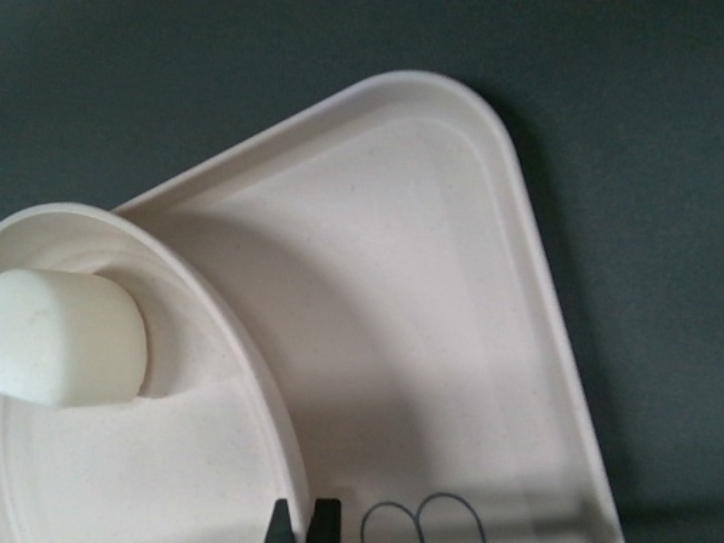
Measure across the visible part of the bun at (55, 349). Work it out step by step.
True size ≈ 3.7 cm
Opposite edges: (52, 406), (61, 272)
Size in pixels = √((61 − 52)² + (406 − 272)²) = 134 px
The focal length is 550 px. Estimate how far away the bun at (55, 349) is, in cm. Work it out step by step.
Distance = focal length × true size / size in pixels = 550 × 3.7 / 134 = 15.2 cm
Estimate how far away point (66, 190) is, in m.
0.231
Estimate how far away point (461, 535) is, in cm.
17.2
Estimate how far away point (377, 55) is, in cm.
16.9
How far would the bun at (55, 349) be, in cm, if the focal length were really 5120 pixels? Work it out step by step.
Distance = focal length × true size / size in pixels = 5120 × 3.7 / 134 = 141.4 cm
